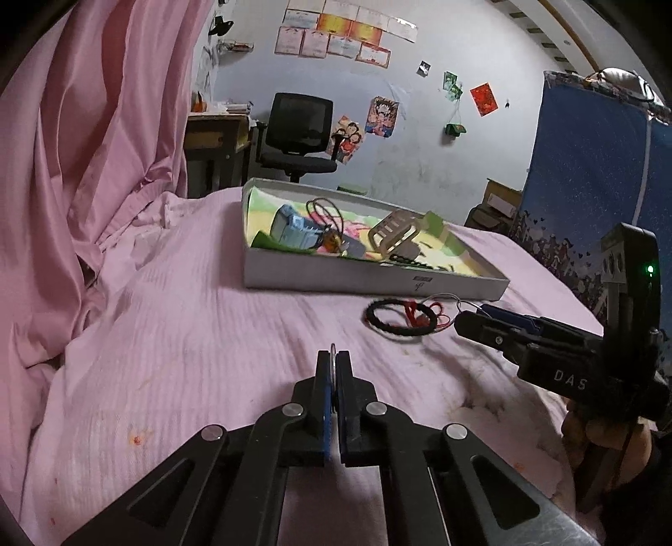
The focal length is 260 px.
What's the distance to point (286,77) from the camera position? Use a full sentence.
From where the picture was taken, point (286,77) is about 145.6cm away.

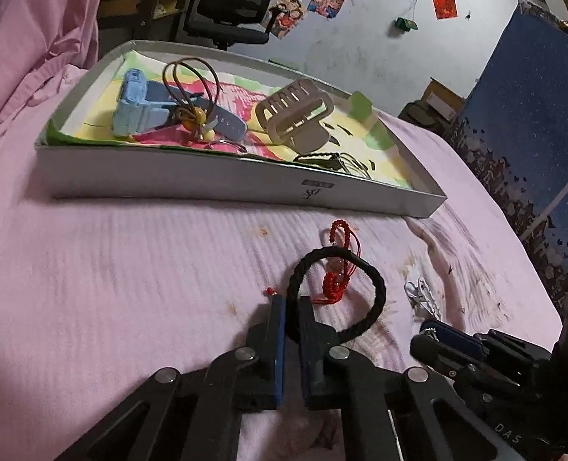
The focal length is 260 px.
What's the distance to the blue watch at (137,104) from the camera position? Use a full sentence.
From where the picture was taken, the blue watch at (137,104) is about 12.0cm away.

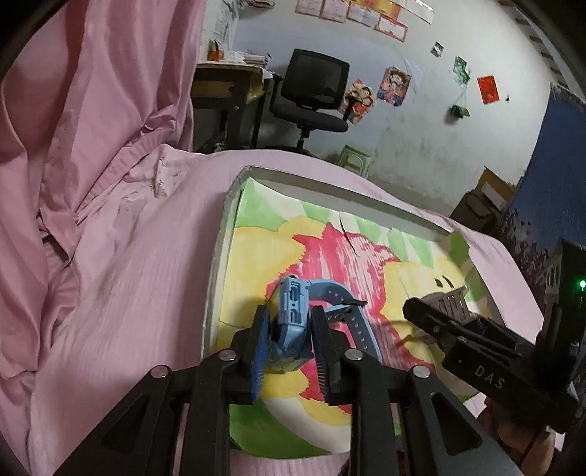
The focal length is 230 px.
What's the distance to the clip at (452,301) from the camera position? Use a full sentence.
From where the picture was taken, the clip at (452,301) is about 14.3cm away.

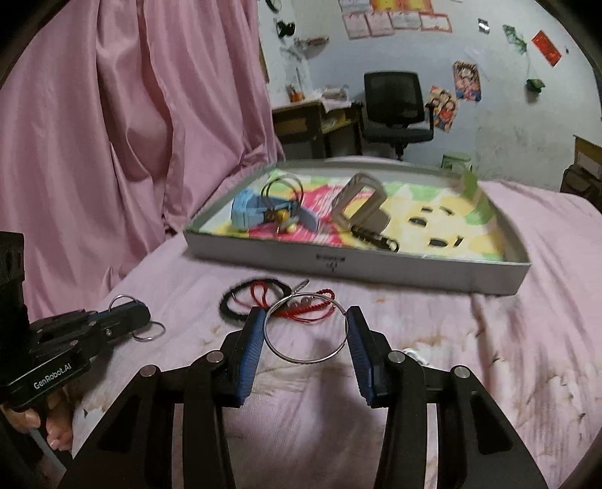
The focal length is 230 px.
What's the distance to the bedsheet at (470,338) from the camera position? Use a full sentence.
From where the picture was taken, the bedsheet at (470,338) is about 12.1cm away.

